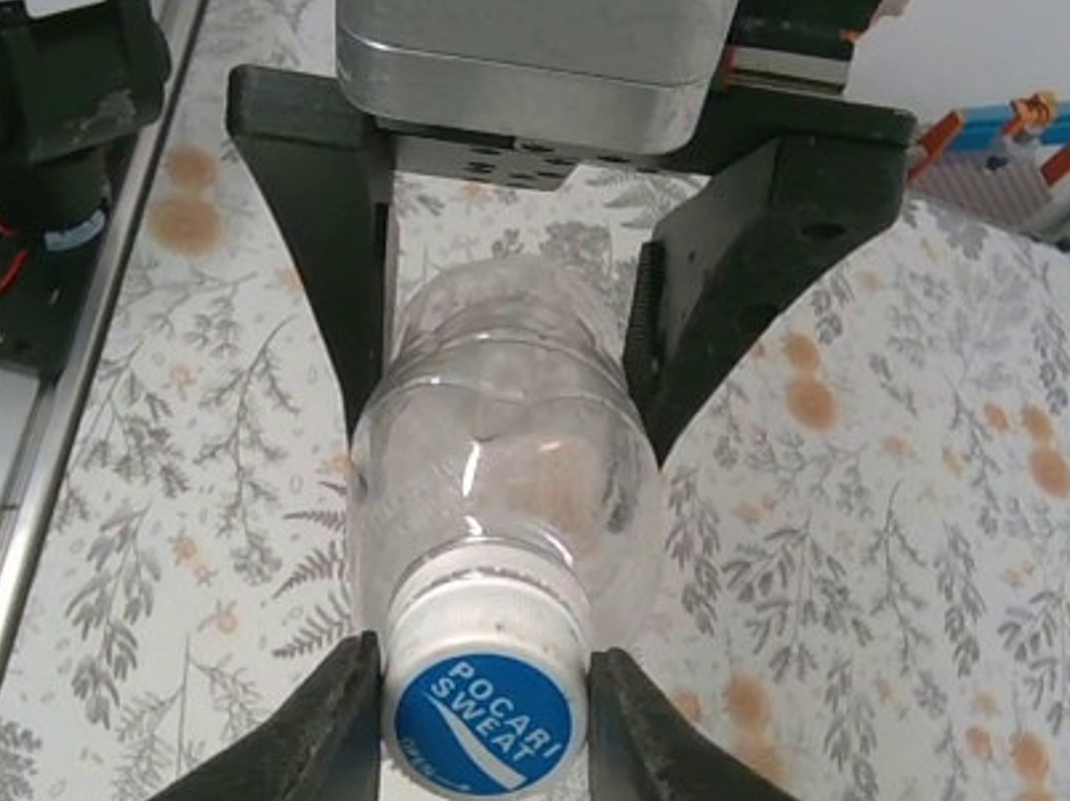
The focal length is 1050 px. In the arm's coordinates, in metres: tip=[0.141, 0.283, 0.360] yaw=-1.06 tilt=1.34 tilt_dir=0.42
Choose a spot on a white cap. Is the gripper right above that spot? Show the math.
White cap: pixel (485, 685)
Where the gripper would land: (488, 670)
Error right in the image ≈ -0.002 m
Error up in the image ≈ -0.003 m
Image right, in the arm's axes = (cos(yaw), sin(yaw)) = (cos(-1.06), sin(-1.06)) = (0.489, -0.872)
Image up, in the arm's axes = (-sin(yaw), cos(yaw)) = (0.872, 0.489)
Move = error right · image right + error up · image up = -0.002 · (0.489, -0.872) + (-0.003) · (0.872, 0.489) = (-0.004, 0.000) m
Goal = tip + move = (0.141, 0.283) + (-0.004, 0.000) = (0.137, 0.283) m
Distance to move = √((-0.004)² + 0.000²) = 0.004 m
Lined up (within 0.02 m)? 0.004 < 0.02, so yes
